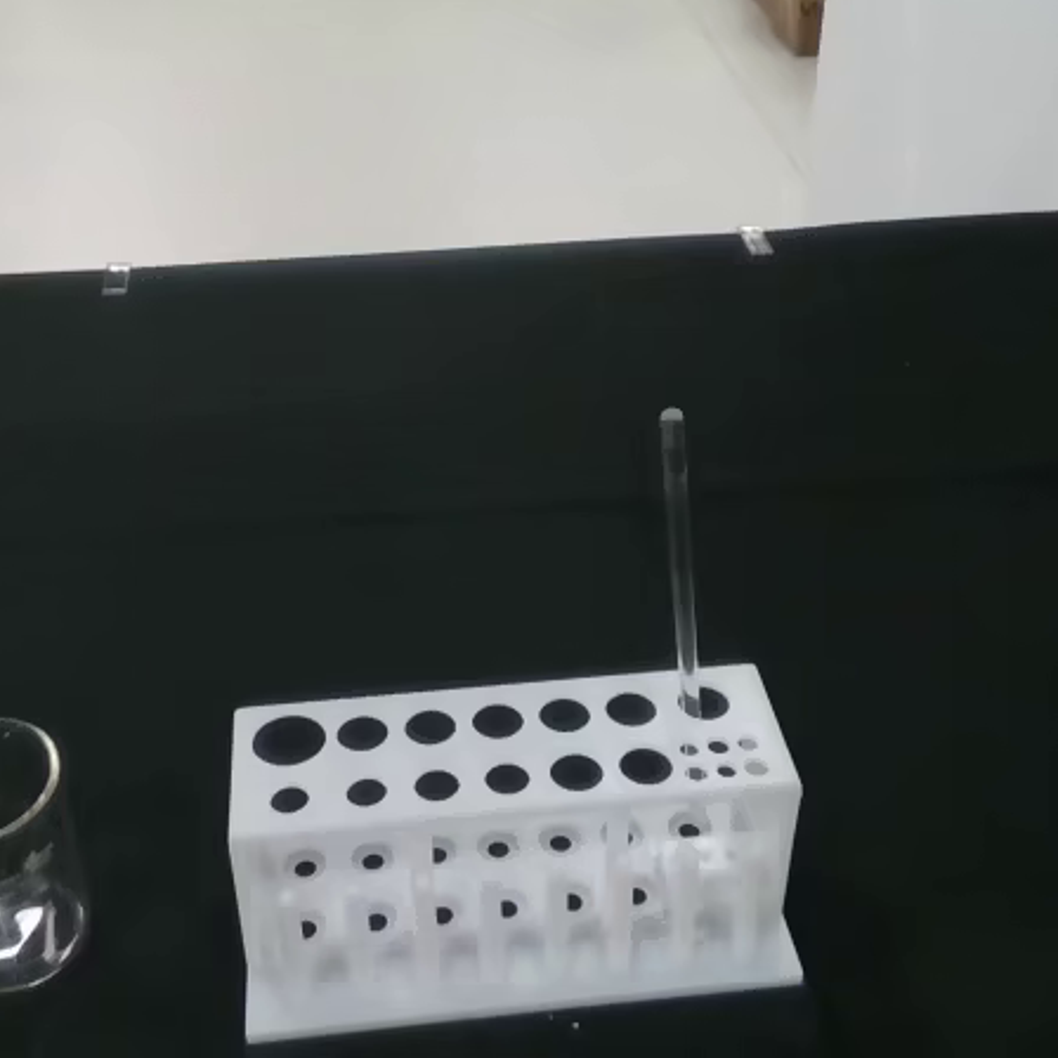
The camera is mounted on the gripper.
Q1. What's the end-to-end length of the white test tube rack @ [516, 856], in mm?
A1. 227 mm

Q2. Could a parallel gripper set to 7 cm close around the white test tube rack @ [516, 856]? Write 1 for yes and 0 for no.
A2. 0

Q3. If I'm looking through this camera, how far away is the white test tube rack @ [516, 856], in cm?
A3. 59.2 cm

